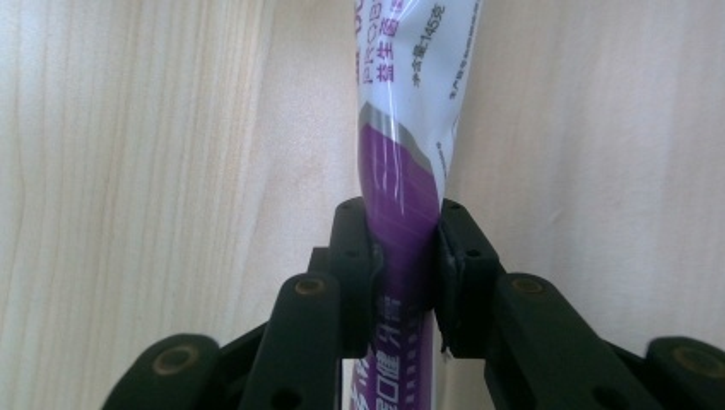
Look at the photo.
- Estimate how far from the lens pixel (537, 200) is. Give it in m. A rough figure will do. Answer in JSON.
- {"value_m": 0.15}
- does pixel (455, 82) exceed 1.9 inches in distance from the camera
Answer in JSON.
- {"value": true}
